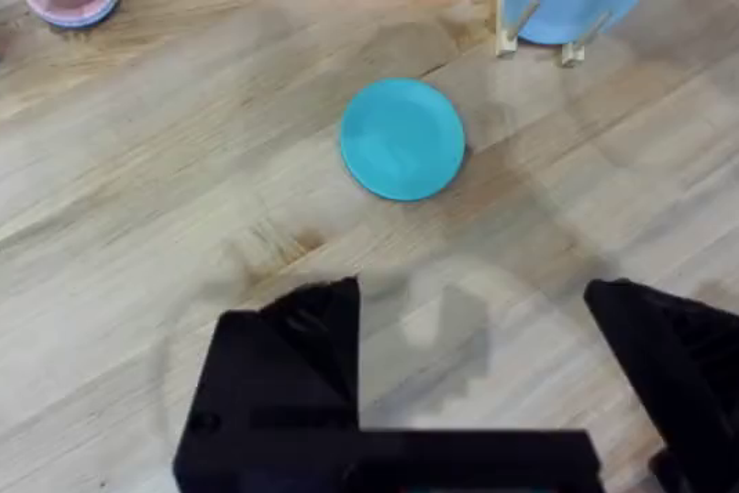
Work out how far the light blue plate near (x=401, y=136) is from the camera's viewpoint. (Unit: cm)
46 cm
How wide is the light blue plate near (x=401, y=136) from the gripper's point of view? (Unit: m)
0.11 m
